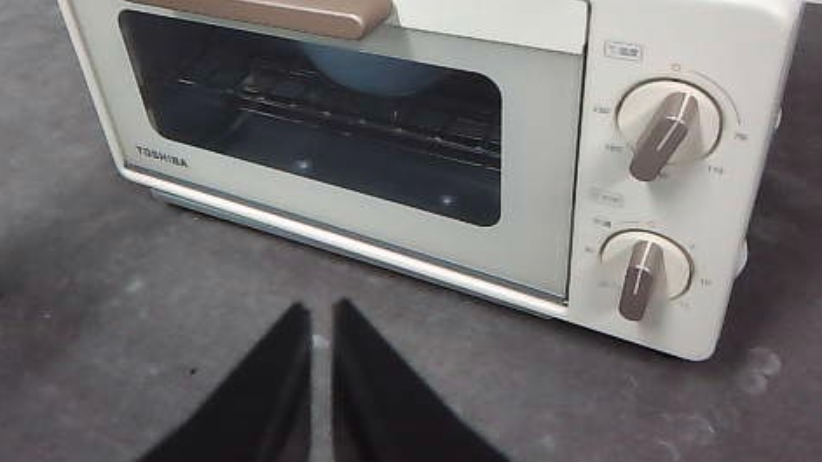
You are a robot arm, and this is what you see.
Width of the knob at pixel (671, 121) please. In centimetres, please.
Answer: 3.3 centimetres
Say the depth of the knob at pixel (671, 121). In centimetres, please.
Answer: 27.7 centimetres
